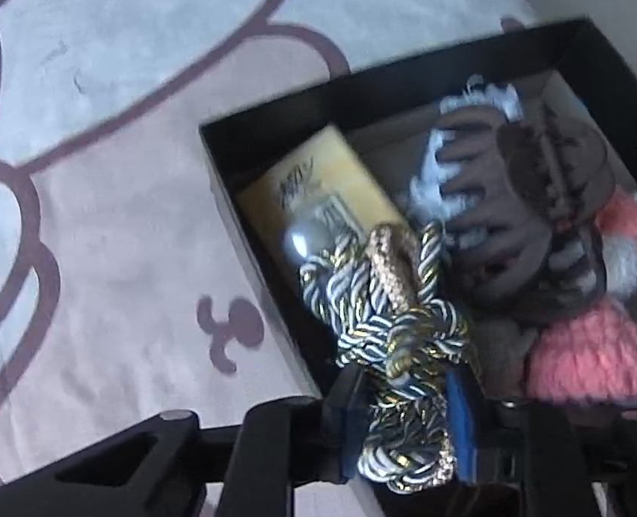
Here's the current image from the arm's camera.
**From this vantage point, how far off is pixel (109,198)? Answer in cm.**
Close to 26.5 cm.

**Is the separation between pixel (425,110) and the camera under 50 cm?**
Yes

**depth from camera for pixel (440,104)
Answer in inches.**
10.4 in or so.

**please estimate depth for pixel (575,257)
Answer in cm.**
Roughly 18.4 cm.

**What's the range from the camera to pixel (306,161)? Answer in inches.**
The depth is 9.2 in.

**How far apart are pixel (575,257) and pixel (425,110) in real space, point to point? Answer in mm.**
Around 115 mm.

